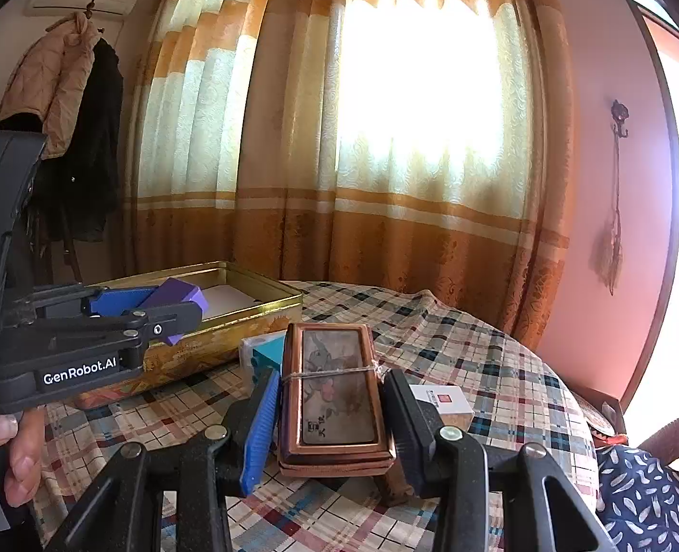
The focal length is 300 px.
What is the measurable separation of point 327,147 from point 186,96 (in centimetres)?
81.2

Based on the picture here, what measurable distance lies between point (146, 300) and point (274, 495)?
0.503 feet

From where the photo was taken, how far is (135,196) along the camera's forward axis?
1.25m

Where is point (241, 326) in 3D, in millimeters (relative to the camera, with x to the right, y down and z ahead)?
(-99, 51, 284)

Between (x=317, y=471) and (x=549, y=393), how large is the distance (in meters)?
0.29

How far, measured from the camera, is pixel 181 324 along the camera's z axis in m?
0.15

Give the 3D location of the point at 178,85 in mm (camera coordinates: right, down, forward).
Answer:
(-761, -951, 1052)

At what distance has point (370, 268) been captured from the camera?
83.3cm

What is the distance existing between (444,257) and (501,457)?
68.1 cm

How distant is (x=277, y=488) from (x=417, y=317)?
13.18 inches

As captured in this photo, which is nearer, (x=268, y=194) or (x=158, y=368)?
(x=158, y=368)

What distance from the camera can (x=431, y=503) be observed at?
5.41 inches

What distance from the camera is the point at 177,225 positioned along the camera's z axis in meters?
1.13

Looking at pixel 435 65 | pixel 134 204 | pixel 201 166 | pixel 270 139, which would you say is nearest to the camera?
pixel 435 65

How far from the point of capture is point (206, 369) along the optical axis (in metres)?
0.26

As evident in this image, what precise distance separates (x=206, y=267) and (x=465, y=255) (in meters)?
0.61

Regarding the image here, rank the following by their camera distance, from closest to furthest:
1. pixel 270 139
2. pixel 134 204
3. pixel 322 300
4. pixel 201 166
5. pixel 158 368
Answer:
pixel 158 368
pixel 322 300
pixel 270 139
pixel 201 166
pixel 134 204

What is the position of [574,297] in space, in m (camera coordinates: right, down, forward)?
(0.688, 0.045, 0.656)

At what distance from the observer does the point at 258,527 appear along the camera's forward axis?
0.12m

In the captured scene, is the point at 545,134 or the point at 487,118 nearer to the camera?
the point at 545,134

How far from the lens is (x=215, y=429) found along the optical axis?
0.07 metres

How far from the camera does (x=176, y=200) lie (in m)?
1.12

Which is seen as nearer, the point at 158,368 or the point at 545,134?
the point at 158,368
